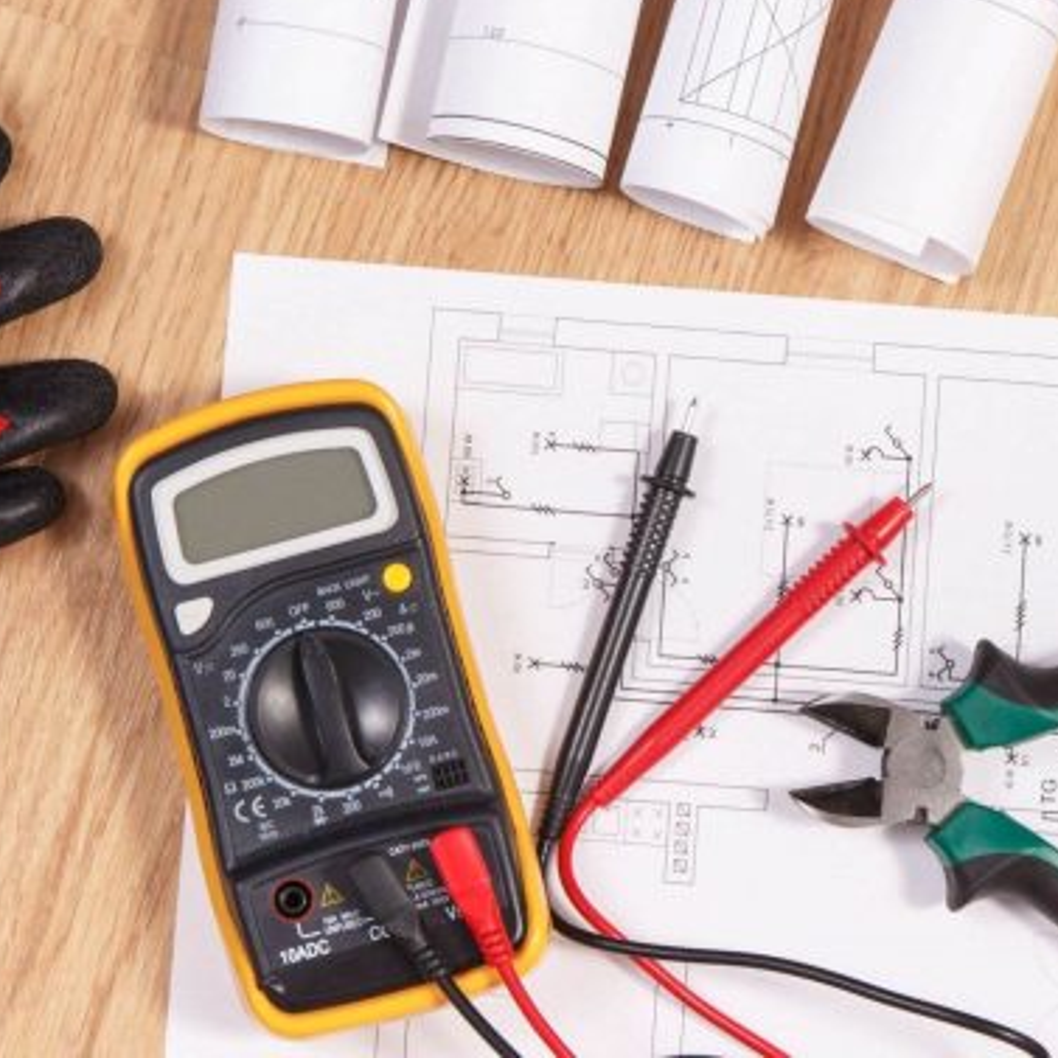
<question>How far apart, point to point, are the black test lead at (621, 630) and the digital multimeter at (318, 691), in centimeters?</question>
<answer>Approx. 9.7 cm</answer>
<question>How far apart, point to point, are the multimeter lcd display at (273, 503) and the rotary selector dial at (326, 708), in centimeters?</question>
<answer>Approx. 6.2 cm</answer>
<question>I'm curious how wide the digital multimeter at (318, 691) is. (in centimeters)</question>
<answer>Approx. 8.8 cm</answer>
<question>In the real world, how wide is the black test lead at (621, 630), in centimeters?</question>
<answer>Approx. 0.9 cm</answer>
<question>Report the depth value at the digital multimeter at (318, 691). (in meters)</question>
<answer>Approx. 0.839 m</answer>
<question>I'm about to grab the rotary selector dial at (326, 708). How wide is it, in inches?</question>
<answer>Approx. 1.8 in</answer>
